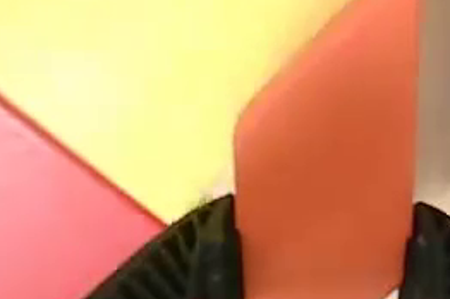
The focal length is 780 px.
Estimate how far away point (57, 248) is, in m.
0.14
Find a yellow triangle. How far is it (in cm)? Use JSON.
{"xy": [133, 54], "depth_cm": 12.9}
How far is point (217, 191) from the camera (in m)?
0.14
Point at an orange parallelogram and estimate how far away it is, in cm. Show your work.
Location: (328, 191)
Edge pixels: (234, 173), (412, 182)
Apparent span = √((412 - 234)² + (182 - 173)²) = 178 px
Physical span ≈ 2.7 cm
Depth = focal length · physical span / apparent span = 780 · 2.7 / 178 = 11.8 cm
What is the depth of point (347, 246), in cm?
12.1
